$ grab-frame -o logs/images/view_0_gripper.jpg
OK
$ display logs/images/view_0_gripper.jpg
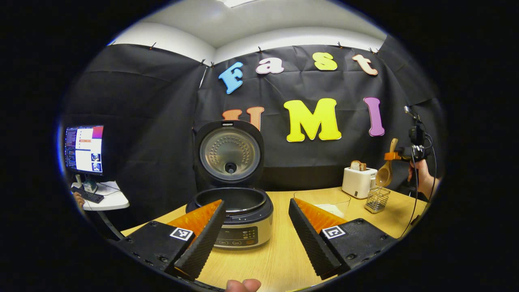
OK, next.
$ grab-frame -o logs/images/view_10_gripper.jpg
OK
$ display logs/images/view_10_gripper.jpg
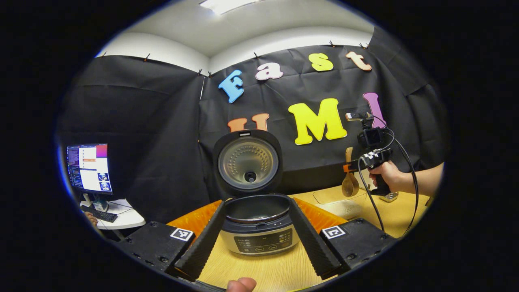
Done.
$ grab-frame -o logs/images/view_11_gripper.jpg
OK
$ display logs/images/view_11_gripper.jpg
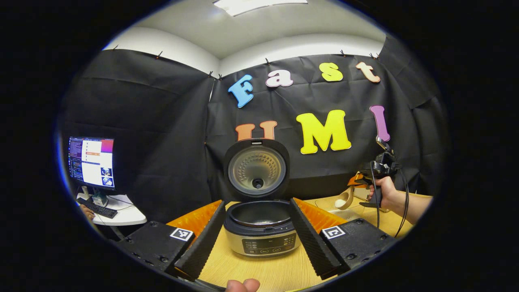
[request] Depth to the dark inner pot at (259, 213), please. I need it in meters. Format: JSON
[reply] {"estimate_m": 0.367}
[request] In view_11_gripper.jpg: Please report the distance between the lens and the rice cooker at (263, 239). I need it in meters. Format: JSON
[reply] {"estimate_m": 0.199}
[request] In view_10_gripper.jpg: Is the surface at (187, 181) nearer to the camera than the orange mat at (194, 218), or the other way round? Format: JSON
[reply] {"estimate": "orange mat at (194, 218)"}
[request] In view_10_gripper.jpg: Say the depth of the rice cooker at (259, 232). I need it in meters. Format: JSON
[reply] {"estimate_m": 0.190}
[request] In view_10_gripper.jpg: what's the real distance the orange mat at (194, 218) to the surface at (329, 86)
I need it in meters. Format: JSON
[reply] {"estimate_m": 0.930}
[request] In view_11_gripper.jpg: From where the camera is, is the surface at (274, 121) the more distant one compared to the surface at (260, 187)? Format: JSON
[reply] {"estimate": true}
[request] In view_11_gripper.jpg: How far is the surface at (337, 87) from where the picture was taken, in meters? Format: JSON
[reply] {"estimate_m": 0.671}
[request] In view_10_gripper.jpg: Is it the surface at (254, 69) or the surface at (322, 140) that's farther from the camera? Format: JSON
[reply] {"estimate": "surface at (254, 69)"}
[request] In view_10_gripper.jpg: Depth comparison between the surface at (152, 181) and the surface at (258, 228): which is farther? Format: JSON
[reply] {"estimate": "surface at (152, 181)"}
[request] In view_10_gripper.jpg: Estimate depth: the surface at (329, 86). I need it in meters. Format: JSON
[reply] {"estimate_m": 0.654}
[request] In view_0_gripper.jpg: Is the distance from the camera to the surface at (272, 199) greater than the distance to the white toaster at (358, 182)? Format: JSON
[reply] {"estimate": true}
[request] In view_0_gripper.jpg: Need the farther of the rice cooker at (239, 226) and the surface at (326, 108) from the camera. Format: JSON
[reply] {"estimate": "surface at (326, 108)"}
